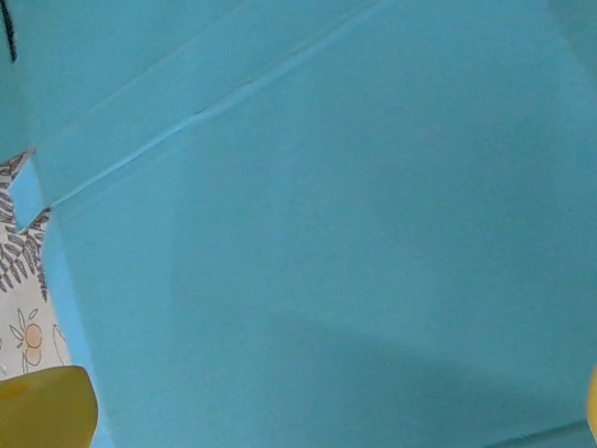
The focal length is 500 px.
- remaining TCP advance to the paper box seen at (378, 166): 7.4 cm
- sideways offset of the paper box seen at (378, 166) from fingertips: 1.3 cm right
